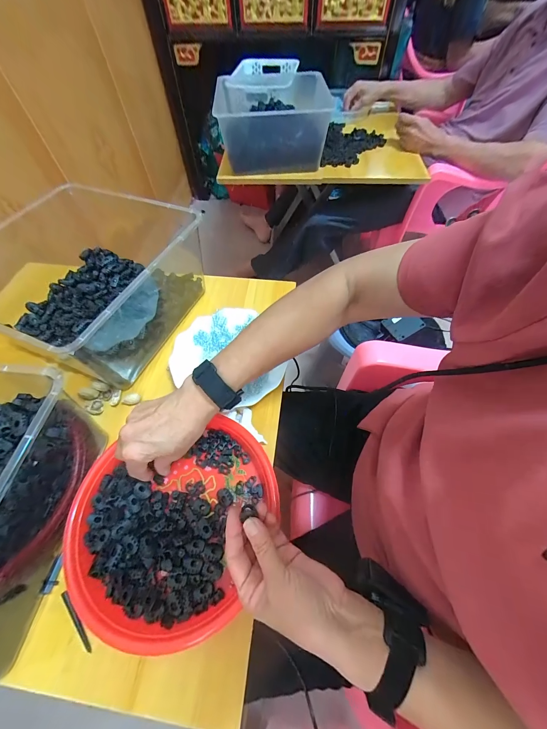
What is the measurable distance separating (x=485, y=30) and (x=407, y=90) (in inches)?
39.62

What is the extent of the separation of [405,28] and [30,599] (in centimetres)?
227.9

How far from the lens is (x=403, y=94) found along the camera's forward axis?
3.305 feet

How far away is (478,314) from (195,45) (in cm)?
160.2

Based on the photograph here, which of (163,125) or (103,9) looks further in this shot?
(163,125)

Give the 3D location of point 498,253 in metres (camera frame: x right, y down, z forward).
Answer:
(0.155, -0.077, 0.190)

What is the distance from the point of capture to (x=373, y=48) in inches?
46.63

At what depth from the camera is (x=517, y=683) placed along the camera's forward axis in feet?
0.549

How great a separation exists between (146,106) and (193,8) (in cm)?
36.2

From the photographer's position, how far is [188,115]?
4.379 feet

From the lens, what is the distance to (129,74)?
3.471 feet

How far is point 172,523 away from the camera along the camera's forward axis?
1.061 ft

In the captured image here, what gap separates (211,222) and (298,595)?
1763 millimetres

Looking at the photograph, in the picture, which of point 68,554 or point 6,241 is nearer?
point 68,554

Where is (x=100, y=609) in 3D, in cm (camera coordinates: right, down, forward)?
(-17.9, 25.4, 28.5)

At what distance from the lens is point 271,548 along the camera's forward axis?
0.251 meters

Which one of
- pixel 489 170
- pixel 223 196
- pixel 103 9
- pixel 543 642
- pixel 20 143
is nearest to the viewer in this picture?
pixel 543 642

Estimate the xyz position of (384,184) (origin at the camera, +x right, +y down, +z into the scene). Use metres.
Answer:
(0.333, -0.538, 0.824)

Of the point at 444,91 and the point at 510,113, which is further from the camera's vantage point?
the point at 444,91

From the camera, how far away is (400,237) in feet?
3.399

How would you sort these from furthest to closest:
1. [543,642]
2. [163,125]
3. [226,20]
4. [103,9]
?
1. [163,125]
2. [226,20]
3. [103,9]
4. [543,642]

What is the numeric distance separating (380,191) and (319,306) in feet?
2.615

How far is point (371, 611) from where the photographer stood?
24.0cm
